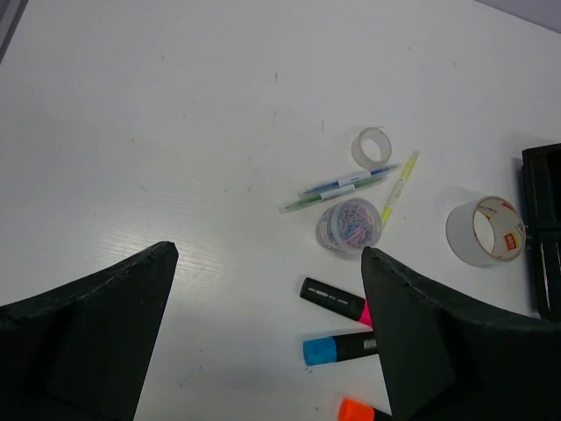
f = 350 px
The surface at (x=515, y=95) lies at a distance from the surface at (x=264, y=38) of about 16.4 inches.
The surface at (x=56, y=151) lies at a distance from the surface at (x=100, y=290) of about 13.5 inches.
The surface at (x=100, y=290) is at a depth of 3.6 inches.
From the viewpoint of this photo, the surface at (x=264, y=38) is 18.0 inches away.
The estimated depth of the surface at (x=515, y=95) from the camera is 21.7 inches.
